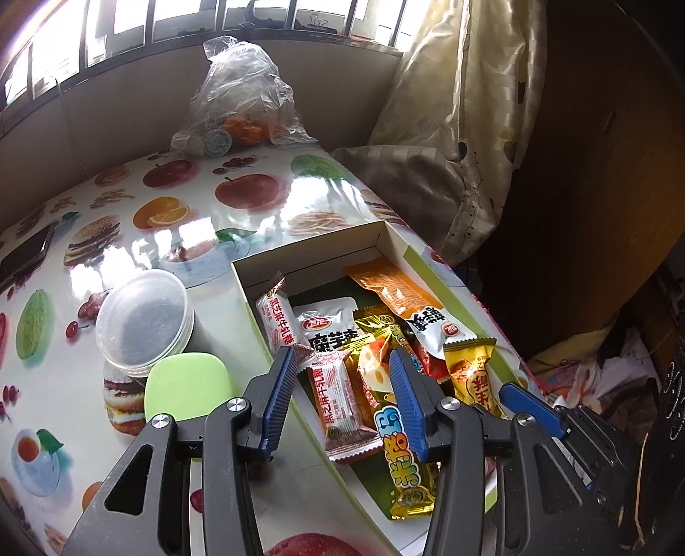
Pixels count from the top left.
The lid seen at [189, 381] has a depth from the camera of 104 millimetres.
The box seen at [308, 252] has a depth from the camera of 219 millimetres.
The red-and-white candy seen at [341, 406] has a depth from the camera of 145 millimetres.
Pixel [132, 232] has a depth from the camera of 230 millimetres.
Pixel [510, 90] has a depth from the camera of 346 millimetres.
